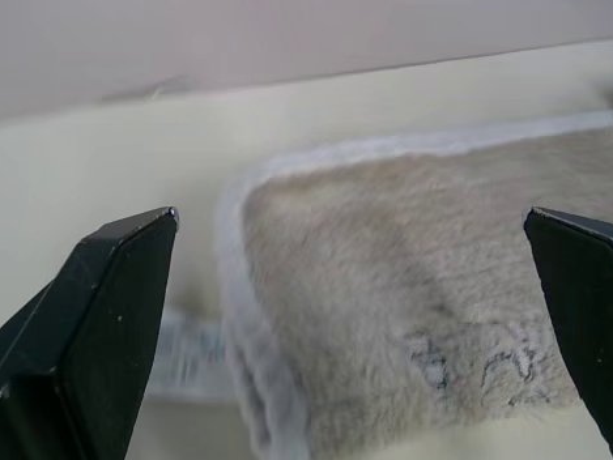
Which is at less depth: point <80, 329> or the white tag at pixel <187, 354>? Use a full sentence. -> Comparing how far point <80, 329> and the white tag at pixel <187, 354> are from the camera, the nearer is point <80, 329>.
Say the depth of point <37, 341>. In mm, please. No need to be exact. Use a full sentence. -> Along the camera's viewing axis, point <37, 341> is 62 mm out.
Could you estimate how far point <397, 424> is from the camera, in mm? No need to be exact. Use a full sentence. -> In camera coordinates, point <397, 424> has a depth of 135 mm.
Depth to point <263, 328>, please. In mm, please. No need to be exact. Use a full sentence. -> The camera sees point <263, 328> at a depth of 137 mm.
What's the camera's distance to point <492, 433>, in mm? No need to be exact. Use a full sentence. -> Relative to the camera, point <492, 433> sits at a depth of 138 mm.
